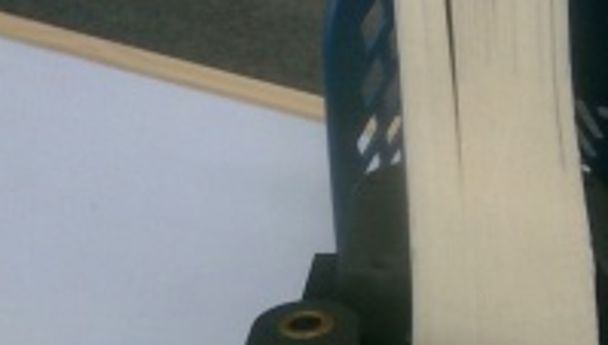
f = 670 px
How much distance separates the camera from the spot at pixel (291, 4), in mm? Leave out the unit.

1289

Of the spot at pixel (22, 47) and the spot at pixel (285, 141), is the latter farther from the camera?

no

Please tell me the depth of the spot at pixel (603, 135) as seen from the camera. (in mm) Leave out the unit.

282

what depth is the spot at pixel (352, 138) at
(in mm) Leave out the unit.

186

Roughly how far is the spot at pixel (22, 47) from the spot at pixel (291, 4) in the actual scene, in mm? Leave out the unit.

802

